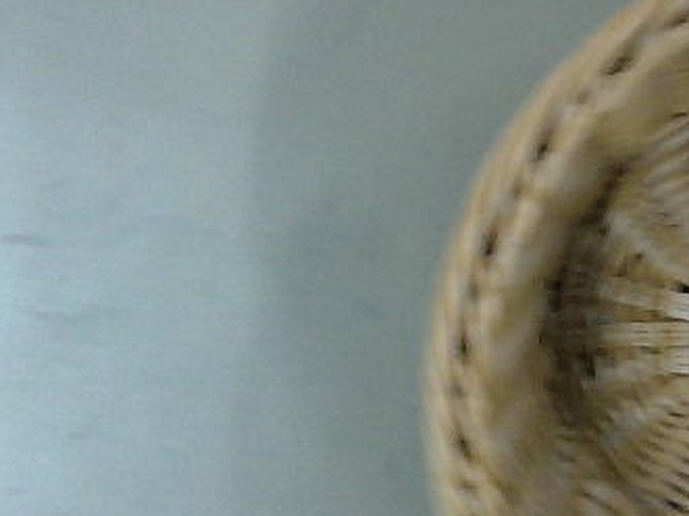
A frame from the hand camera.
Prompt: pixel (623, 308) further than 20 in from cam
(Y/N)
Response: N

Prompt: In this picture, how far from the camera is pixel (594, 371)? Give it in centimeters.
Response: approx. 30.3 cm

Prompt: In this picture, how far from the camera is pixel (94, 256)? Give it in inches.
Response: approx. 12.7 in

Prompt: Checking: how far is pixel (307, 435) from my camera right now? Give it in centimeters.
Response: approx. 33.0 cm

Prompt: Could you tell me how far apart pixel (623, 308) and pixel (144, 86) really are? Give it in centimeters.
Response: approx. 16.4 cm

